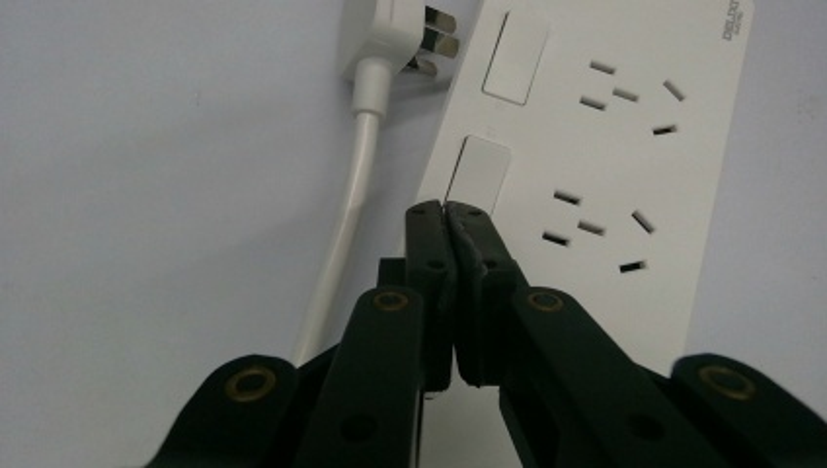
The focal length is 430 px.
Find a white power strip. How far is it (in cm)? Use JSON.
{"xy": [578, 149], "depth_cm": 12.5}
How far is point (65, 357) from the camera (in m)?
0.131
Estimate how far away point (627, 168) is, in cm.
12.5
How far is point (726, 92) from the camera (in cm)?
13.0
